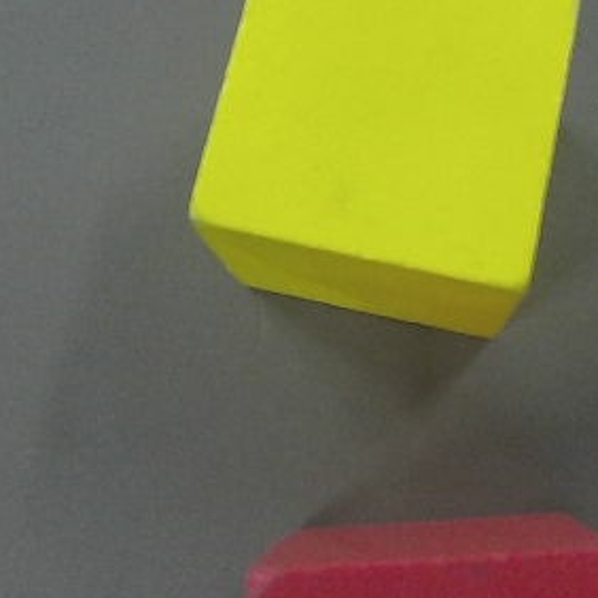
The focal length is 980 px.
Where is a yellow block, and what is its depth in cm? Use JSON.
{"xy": [374, 168], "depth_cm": 14.5}
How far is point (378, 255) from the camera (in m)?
0.141
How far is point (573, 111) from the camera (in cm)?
20.4
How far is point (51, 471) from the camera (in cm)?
18.6
